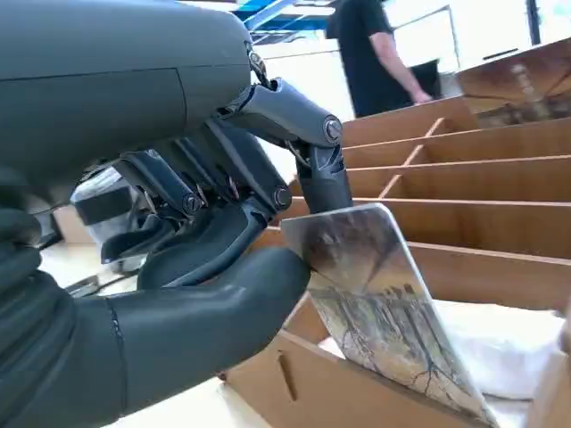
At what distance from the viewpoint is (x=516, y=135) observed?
183mm

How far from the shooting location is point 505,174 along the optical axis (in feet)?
0.567

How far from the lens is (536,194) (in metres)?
0.165

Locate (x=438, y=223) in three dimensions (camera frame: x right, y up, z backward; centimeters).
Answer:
(7.4, -0.4, -17.9)

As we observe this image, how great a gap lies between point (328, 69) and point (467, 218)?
423 mm

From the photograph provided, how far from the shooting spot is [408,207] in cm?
18.8

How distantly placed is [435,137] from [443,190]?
0.035 metres

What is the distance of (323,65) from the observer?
1.735 ft

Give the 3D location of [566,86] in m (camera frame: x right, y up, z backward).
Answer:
(0.122, 0.055, -0.158)

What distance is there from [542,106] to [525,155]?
0.080ft

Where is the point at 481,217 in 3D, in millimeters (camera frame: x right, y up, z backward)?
(86, -1, -161)

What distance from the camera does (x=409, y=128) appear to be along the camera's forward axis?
253mm

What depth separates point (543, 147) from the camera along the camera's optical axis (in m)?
0.175

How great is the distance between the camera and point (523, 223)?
0.149m

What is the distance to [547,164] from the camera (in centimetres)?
15.8
